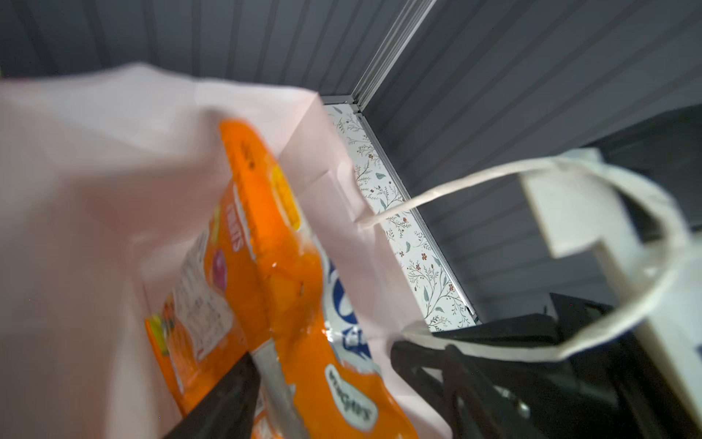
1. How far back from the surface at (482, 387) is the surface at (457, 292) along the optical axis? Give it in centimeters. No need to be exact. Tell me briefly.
Around 52 centimeters, I think.
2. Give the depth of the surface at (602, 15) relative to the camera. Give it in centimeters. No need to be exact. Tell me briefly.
Somewhere near 36 centimeters.
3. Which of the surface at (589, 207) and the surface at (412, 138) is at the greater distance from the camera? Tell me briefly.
The farther one is the surface at (412, 138).
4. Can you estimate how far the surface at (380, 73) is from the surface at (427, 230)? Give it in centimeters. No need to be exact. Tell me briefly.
The distance is about 40 centimeters.
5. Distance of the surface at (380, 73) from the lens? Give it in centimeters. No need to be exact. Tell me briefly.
About 64 centimeters.
